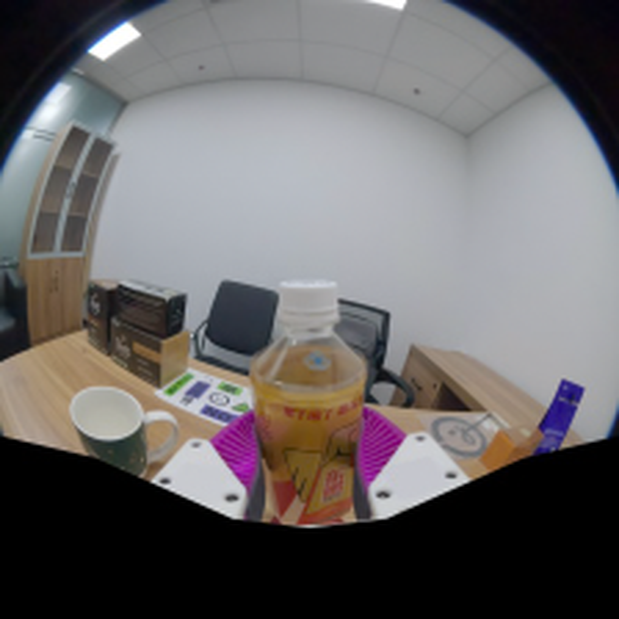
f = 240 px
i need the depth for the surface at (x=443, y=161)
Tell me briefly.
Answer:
Somewhere near 140.8 centimetres.
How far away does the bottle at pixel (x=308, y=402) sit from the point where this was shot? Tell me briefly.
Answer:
That's 8.8 centimetres.
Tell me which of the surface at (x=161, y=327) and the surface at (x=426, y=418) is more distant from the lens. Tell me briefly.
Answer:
The more distant is the surface at (x=426, y=418).
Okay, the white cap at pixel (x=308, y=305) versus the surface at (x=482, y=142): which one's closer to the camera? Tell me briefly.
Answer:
The white cap at pixel (x=308, y=305) is closest.
